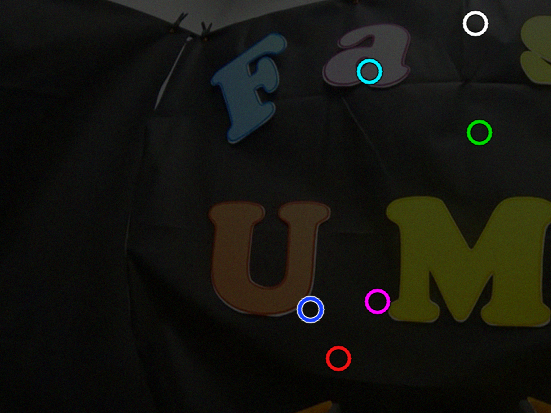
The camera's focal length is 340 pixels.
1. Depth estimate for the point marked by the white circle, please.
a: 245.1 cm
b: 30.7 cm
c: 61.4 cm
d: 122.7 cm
c
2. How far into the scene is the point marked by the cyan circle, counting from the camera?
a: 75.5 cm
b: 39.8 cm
a
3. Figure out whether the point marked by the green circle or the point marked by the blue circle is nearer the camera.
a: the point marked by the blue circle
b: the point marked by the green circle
b
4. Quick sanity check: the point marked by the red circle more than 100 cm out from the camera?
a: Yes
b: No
b
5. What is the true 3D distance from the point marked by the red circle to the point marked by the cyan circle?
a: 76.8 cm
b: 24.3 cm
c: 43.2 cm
a
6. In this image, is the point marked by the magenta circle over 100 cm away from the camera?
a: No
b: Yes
a
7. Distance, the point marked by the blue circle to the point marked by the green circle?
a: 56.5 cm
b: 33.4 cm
a
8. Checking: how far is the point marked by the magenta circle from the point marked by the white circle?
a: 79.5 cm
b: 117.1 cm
a
